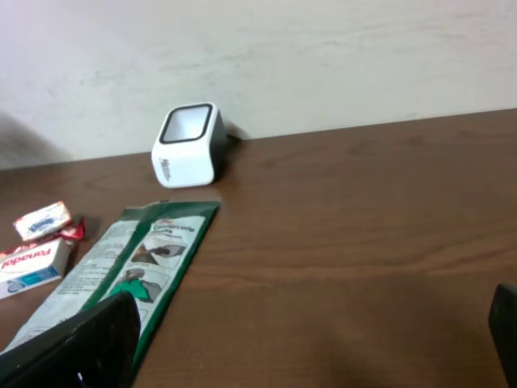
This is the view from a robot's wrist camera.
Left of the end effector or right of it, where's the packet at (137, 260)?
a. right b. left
b
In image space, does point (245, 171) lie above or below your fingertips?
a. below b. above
b
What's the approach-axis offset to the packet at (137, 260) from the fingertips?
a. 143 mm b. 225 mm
b
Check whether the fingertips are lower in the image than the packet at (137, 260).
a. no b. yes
b
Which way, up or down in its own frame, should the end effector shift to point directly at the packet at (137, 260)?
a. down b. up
a
